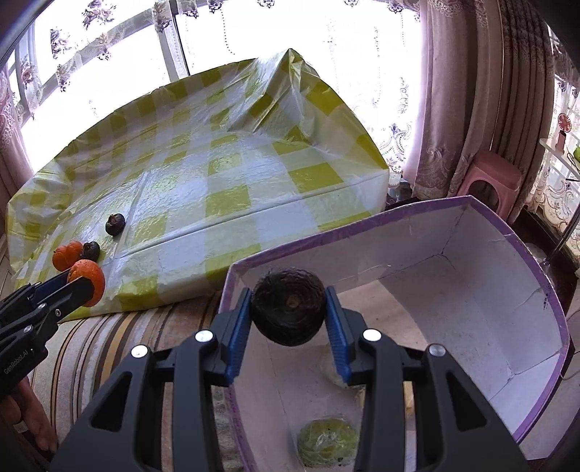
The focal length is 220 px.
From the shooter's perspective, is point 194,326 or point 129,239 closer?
point 194,326

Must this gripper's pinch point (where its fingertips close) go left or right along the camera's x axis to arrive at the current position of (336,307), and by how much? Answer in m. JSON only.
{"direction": "right", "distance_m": 0.021}

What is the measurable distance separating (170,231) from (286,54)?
1.185 feet

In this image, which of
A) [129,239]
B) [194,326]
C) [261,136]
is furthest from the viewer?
[261,136]

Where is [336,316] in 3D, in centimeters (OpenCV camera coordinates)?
(2.1, 3.4, 9.3)

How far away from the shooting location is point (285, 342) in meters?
0.104

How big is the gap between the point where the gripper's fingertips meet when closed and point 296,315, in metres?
0.025

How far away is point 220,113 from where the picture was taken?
477mm

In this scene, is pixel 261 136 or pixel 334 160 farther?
pixel 261 136

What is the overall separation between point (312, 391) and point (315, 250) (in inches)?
6.08

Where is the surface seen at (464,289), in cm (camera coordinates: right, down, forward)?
(25.3, 7.3, 24.3)

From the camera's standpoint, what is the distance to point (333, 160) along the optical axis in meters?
0.293

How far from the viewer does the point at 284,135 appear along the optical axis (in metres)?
0.361

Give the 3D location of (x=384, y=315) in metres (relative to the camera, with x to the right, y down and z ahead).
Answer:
(0.119, 0.095, 0.249)

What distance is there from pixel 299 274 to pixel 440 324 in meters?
0.237

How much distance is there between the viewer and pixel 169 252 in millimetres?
220

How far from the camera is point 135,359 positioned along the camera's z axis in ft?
0.187

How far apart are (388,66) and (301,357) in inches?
39.67

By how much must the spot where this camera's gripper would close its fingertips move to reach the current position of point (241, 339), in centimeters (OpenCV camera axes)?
(-2.1, 0.6, -4.2)

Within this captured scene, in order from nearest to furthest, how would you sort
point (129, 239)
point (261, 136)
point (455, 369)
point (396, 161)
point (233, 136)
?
1. point (455, 369)
2. point (129, 239)
3. point (261, 136)
4. point (233, 136)
5. point (396, 161)

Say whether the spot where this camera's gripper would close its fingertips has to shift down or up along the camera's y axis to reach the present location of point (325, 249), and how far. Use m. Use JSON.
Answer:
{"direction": "up", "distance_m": 0.026}

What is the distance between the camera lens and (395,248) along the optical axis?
250 millimetres

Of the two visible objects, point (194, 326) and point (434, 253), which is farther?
point (434, 253)

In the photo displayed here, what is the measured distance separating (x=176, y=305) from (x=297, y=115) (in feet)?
1.079

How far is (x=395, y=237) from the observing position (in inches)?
9.13

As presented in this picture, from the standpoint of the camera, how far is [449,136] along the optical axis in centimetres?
71.4

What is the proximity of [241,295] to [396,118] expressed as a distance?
106.5cm
